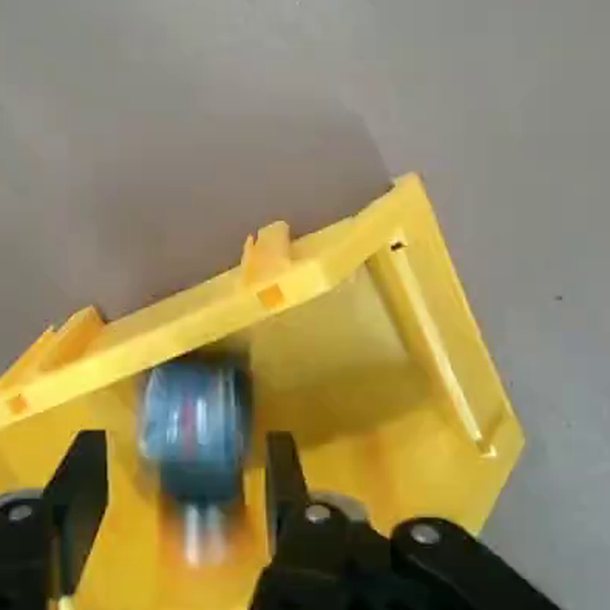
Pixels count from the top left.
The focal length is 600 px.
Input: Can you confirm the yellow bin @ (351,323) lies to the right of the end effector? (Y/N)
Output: Y
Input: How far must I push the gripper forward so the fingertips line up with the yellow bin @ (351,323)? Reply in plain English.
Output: The approach-axis offset between the TCP and the yellow bin @ (351,323) is 9.2 centimeters.
